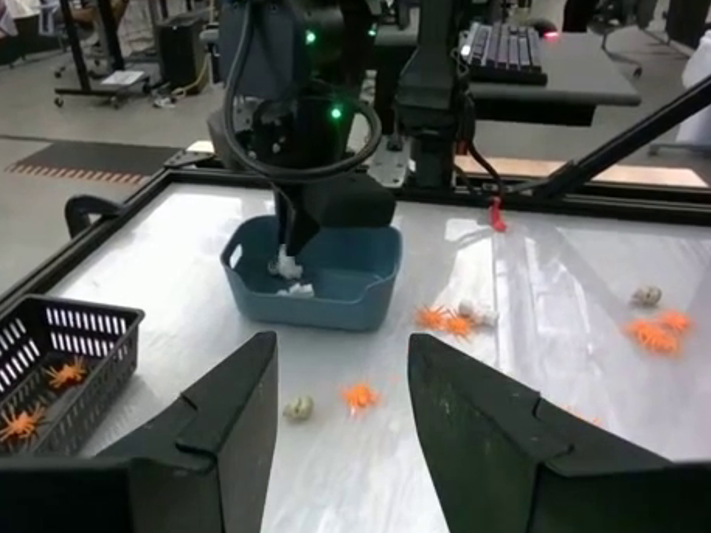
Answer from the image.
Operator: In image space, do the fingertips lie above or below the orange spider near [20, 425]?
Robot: The fingertips appear above the orange spider near [20, 425] in the 2D image.
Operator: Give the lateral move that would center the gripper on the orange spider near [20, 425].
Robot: From here, 21.1 centimetres left.
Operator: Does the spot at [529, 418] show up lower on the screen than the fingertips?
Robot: Yes.
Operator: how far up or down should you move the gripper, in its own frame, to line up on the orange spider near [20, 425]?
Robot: Go 17.3 centimetres down.
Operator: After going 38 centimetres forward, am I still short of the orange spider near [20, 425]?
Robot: no
